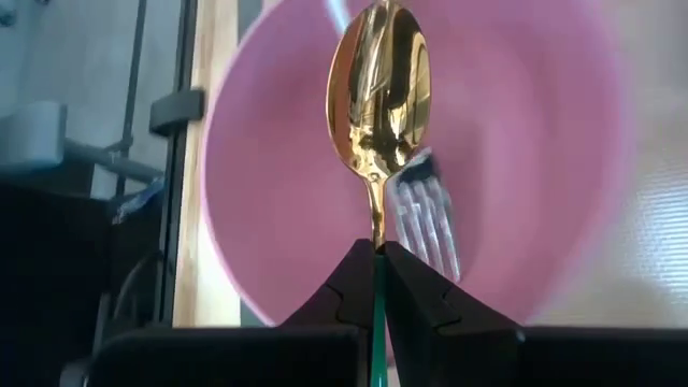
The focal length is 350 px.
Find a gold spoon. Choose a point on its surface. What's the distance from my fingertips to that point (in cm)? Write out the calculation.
Where the fingertips would meet: at (378, 254), depth ~ 10.9 cm
Gold spoon: at (378, 84), depth ~ 9.7 cm
Ahead = object depth - fingertip depth = 9.7 - 10.9 = -1.2 cm
Right of the fingertips ~ -0.1 cm
Down from the fingertips ~ -4.9 cm
Straight-line distance = sqrt(ahead**2 + right**2 + down**2) = sqrt((-1.2)**2 + (-0.1)**2 + (-4.9)**2) = 5.0 cm
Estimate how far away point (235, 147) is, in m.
0.159
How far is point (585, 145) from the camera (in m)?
0.138
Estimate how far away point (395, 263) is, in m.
0.086
